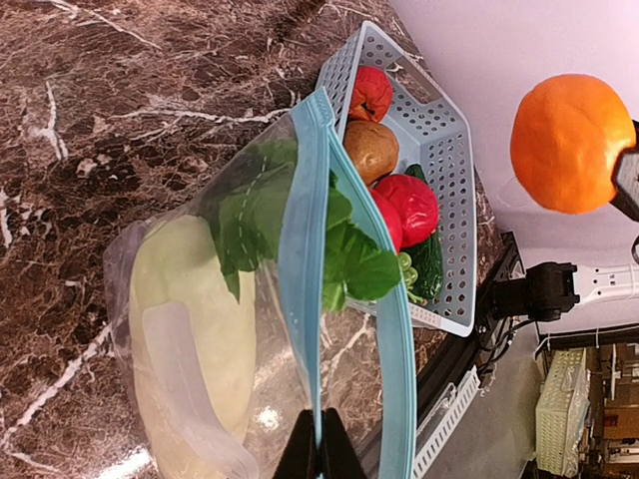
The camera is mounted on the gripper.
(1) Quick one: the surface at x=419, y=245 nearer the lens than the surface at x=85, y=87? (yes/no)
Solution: No
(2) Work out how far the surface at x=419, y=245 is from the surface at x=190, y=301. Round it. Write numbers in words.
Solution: Twenty-four centimetres
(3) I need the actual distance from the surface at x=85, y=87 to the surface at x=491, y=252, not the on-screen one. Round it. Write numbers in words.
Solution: Sixty-four centimetres
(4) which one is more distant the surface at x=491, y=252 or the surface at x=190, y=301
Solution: The surface at x=491, y=252
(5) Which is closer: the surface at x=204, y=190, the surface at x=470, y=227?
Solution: The surface at x=204, y=190
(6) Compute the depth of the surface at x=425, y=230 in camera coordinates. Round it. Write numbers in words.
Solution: Thirty-two centimetres
